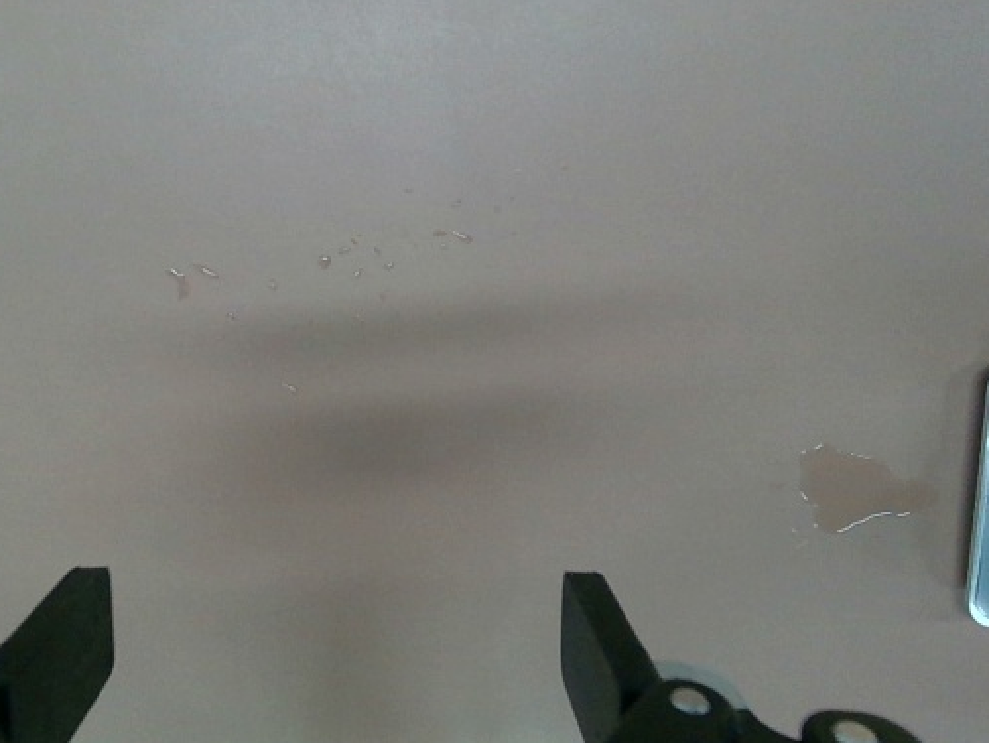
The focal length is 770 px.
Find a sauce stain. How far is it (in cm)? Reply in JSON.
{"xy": [852, 489], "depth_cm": 55.8}
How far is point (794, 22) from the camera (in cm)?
49.6
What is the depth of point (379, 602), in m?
0.591
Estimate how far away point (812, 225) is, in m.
0.522
